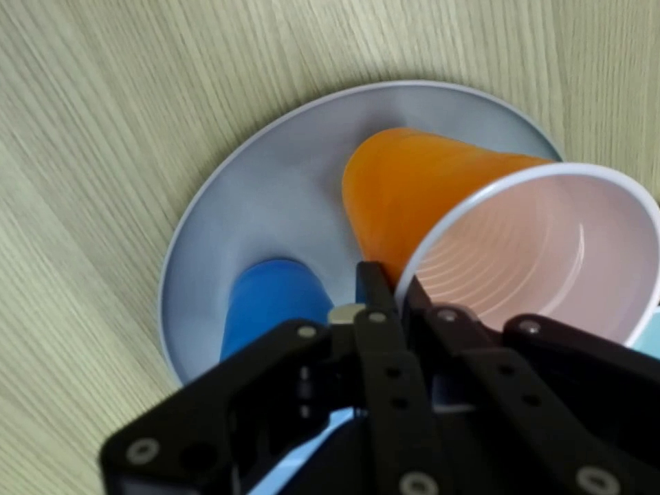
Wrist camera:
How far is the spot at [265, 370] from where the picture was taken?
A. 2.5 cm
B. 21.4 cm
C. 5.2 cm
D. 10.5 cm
D.
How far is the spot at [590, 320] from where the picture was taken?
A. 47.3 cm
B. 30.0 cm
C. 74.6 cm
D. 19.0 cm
D.
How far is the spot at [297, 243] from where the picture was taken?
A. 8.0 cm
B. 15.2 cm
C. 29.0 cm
C.
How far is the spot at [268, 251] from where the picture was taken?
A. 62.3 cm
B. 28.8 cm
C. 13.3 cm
B.
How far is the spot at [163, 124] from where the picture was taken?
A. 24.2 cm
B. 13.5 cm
A.
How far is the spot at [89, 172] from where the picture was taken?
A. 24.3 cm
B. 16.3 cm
A.
